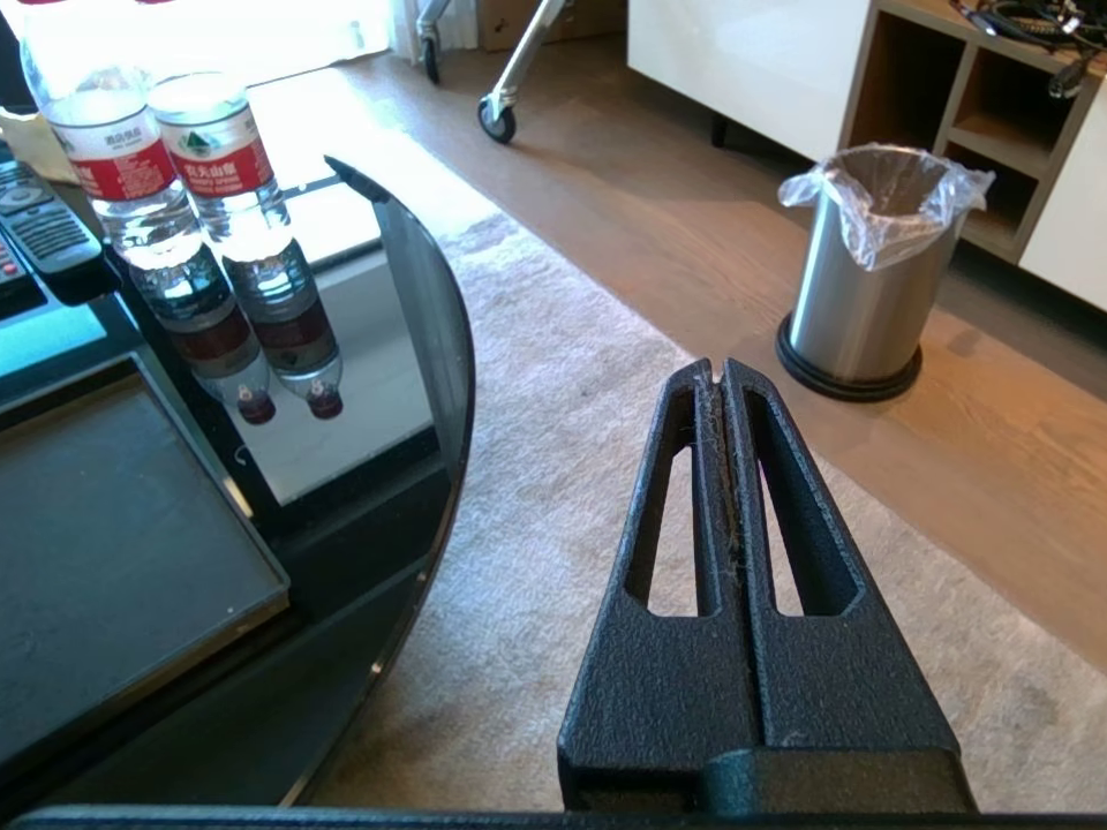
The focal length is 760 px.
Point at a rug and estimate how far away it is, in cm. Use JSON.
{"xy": [1069, 745], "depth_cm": 80.1}
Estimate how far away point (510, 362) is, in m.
1.175
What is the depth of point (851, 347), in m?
1.099
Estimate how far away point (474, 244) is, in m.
1.391
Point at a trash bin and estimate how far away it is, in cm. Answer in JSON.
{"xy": [895, 194], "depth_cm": 107.7}
